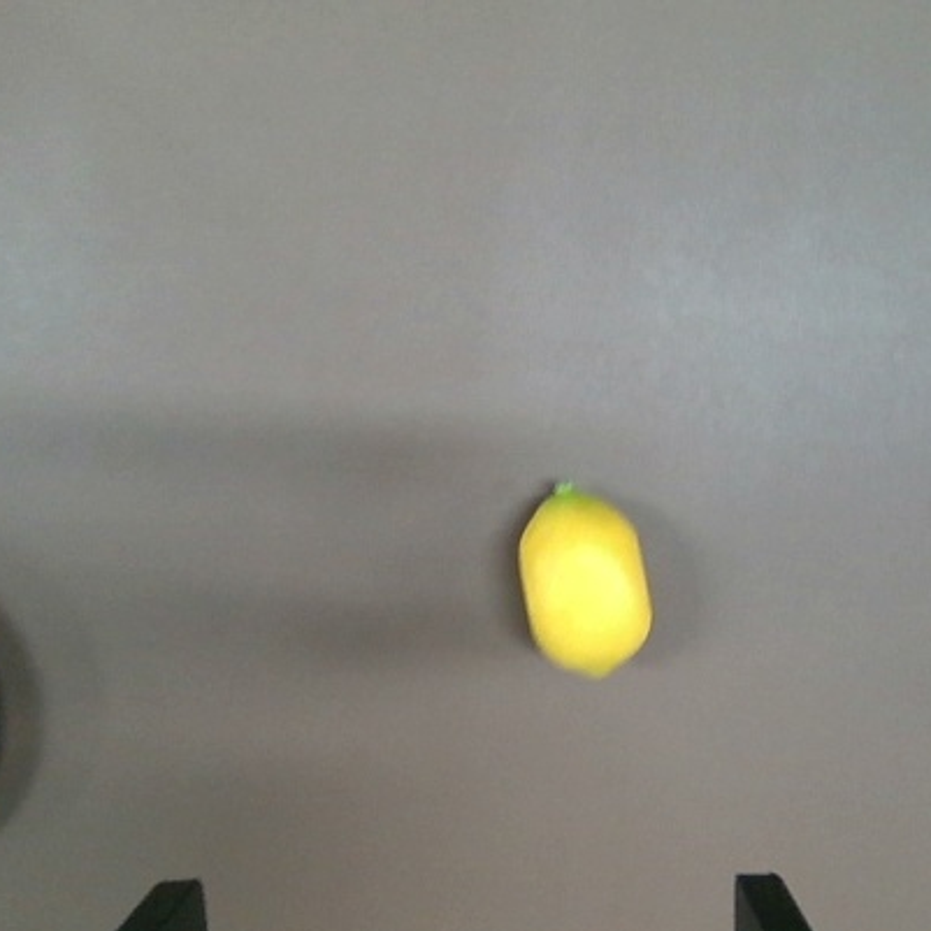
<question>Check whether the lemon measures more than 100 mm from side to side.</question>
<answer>No</answer>
